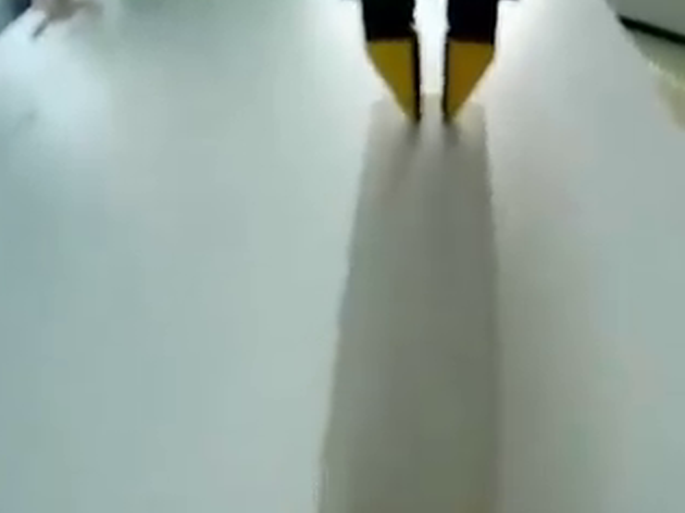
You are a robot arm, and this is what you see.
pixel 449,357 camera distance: 0.152 metres.
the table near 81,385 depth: 0.188 metres.
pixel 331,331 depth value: 0.184 metres.
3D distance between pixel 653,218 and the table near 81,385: 0.298 metres.
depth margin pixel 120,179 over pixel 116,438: 0.100 metres.
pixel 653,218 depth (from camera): 0.197 metres.
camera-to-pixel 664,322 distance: 0.164 metres.
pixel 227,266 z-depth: 0.212 metres.
